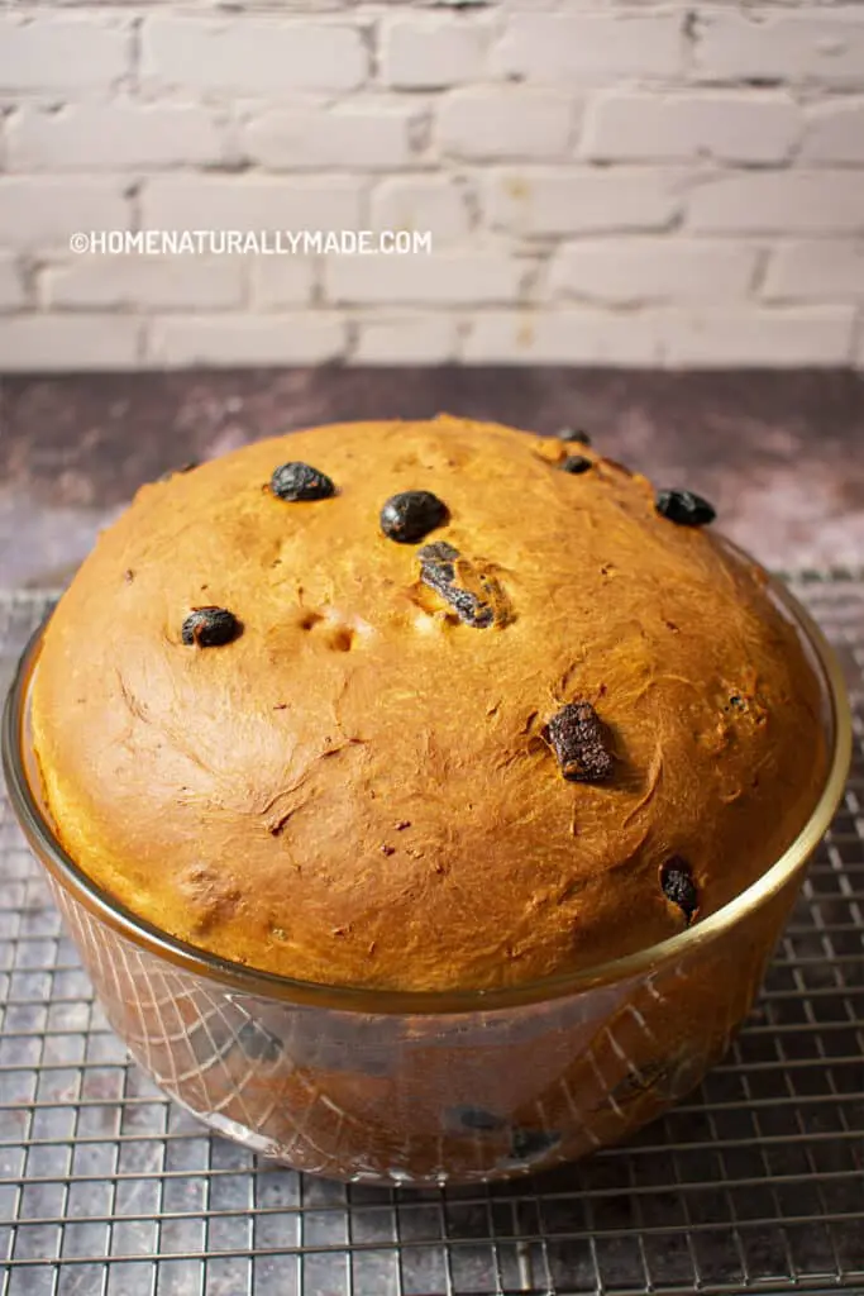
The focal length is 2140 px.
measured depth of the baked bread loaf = 50.8cm
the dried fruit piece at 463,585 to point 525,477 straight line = 5.5cm
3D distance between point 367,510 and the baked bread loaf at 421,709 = 7.1cm
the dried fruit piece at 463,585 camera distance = 53.1cm
